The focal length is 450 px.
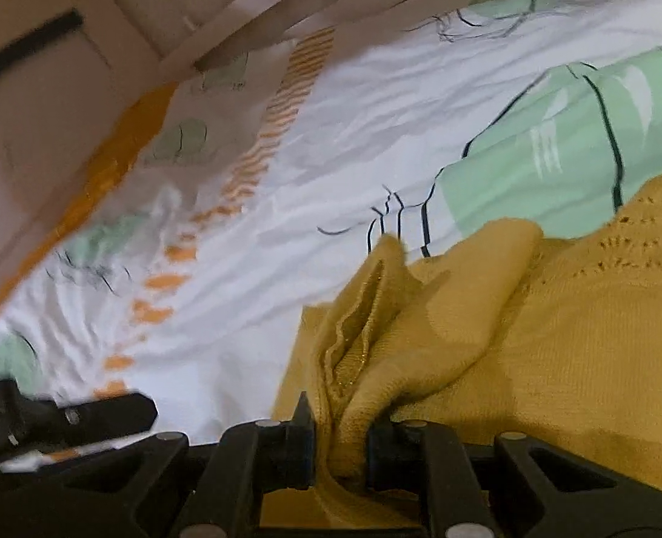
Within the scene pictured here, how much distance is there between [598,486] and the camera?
64 mm

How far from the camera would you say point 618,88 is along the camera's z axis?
246 millimetres

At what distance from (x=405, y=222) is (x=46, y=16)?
3.752 feet

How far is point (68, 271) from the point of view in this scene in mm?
567

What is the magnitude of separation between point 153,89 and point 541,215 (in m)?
1.154

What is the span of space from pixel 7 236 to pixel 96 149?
30.9 cm

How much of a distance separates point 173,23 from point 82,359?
3.241ft

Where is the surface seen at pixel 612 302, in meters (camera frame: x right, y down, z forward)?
(0.096, 0.010, 0.133)

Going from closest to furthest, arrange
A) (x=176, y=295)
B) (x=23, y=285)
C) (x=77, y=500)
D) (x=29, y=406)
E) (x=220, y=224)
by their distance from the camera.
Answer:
(x=77, y=500) → (x=29, y=406) → (x=176, y=295) → (x=220, y=224) → (x=23, y=285)

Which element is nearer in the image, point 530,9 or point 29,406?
point 29,406

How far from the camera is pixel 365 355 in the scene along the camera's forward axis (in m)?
0.134

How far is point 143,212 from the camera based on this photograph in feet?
2.103

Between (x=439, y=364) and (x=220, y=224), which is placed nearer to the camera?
(x=439, y=364)

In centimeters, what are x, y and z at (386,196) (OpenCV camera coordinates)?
(4.2, -5.5, 33.8)

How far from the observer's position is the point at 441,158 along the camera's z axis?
1.084ft

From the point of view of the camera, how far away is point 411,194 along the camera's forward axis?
1.054 feet

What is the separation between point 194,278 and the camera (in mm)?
430

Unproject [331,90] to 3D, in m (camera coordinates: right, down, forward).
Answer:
(0.001, -0.270, 0.646)

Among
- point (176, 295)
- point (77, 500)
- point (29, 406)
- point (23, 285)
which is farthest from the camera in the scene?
point (23, 285)

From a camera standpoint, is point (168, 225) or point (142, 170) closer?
point (168, 225)

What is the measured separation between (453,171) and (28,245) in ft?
2.765

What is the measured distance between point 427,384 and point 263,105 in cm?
73.6

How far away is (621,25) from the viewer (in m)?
0.299
